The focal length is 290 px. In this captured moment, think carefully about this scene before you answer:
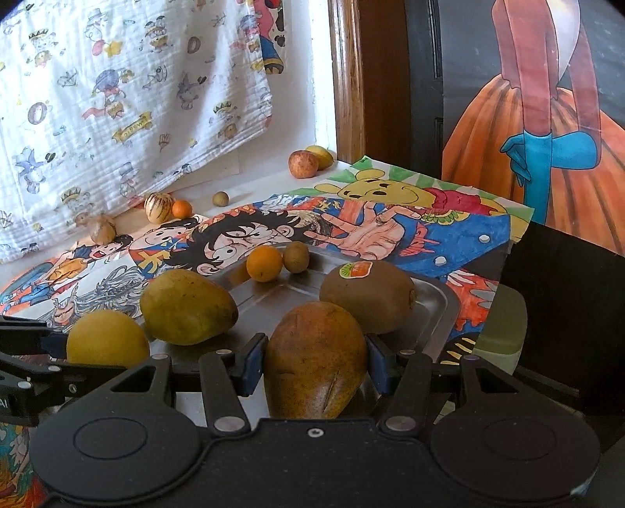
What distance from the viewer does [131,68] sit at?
29.5 cm

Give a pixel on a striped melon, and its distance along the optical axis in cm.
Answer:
(158, 206), 39.3 cm

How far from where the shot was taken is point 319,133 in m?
0.643

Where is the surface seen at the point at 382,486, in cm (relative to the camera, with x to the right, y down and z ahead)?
(1.1, 3.6, 3.8)

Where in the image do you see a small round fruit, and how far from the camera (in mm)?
[220,198], 450 mm

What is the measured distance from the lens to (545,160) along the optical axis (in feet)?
1.556

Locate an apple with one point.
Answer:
[302, 164]

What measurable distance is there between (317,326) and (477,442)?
81 millimetres

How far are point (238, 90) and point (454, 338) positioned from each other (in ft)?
1.683

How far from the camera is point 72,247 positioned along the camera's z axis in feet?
1.168

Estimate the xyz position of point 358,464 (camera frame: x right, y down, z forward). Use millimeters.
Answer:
(8, 36, 44)

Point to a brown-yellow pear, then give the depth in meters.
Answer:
(316,359), 0.109 meters

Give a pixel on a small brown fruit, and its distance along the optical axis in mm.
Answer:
(296,256), 260 mm

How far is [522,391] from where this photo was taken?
0.196 ft

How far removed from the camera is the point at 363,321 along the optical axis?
6.86 inches

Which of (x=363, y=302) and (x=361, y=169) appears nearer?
(x=363, y=302)

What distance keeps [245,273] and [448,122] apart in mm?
642

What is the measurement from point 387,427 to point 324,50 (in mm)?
701

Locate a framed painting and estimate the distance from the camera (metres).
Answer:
(547, 136), 0.447 metres

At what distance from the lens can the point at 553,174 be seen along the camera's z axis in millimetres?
475

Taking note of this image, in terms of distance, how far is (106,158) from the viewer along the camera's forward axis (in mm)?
334

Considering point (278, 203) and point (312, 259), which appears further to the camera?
point (278, 203)

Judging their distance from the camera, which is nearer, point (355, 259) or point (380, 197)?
point (355, 259)
